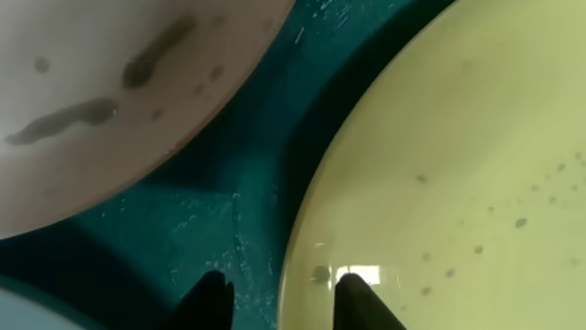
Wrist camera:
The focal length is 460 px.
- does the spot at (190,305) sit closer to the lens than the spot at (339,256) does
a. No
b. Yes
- b
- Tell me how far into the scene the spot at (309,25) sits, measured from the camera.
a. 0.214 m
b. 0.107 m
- b
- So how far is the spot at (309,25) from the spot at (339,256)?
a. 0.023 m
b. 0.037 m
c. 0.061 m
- c
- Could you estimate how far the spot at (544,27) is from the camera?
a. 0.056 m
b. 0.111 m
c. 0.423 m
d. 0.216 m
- b
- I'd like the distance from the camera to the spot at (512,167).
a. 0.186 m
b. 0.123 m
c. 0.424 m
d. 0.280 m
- b
